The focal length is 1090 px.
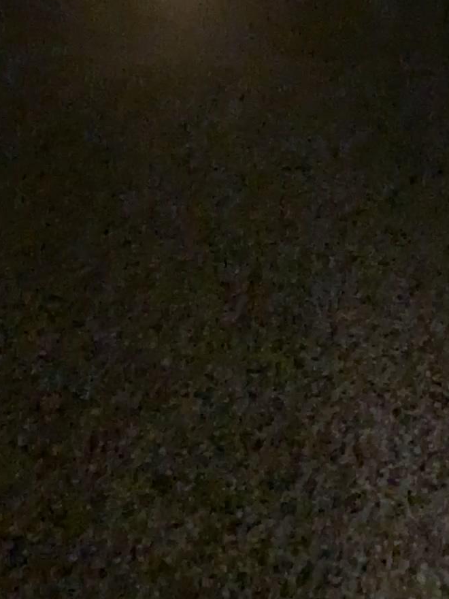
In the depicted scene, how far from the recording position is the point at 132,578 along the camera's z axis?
178 cm

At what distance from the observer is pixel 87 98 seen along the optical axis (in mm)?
3418

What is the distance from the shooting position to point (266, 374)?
225 centimetres

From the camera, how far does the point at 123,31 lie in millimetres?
3952

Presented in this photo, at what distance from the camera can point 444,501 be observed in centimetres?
194

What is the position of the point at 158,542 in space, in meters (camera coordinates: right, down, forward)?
(-0.11, 0.40, 1.84)

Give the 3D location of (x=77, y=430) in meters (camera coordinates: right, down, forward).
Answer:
(-0.28, 0.25, 2.09)

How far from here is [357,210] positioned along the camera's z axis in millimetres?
2838

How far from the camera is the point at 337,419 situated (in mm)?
2135

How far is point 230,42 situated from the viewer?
391 centimetres

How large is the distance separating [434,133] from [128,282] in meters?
1.24

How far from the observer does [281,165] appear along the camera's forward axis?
120 inches

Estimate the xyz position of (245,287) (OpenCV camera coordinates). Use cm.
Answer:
(5, -3, 252)
